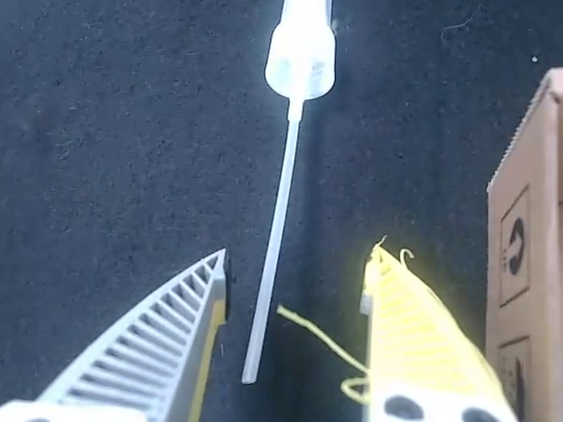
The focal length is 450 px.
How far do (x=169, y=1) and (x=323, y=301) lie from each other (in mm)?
143

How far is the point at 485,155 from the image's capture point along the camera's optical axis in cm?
14.1

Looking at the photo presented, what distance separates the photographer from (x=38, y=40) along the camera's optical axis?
20.0cm

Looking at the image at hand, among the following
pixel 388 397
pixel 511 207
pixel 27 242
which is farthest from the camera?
pixel 27 242

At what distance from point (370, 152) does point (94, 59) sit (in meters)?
0.122

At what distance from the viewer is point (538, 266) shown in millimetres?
89

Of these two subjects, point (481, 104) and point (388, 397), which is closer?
point (388, 397)

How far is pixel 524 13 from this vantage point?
0.517ft

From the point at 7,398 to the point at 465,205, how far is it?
15.1 cm

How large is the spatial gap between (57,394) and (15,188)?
0.117 m

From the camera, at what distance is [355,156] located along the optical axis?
5.87 inches

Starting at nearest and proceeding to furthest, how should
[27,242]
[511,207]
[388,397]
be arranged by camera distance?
[388,397]
[511,207]
[27,242]

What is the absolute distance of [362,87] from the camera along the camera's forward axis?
0.521 feet

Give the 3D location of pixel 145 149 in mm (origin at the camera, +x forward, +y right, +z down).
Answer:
(166, -50, -22)

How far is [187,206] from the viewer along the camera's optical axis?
154mm

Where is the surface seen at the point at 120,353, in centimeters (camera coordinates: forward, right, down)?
(9.1, -3.2, 2.8)

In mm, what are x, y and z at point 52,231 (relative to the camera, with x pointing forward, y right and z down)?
(161, -81, 7)

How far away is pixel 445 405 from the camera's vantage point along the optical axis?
7.7cm

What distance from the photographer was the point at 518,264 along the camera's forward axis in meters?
0.103

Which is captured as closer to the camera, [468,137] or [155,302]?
[155,302]

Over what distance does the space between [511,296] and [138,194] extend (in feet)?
0.389

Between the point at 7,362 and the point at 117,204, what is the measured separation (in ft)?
0.196

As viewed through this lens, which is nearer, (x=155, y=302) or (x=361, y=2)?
(x=155, y=302)
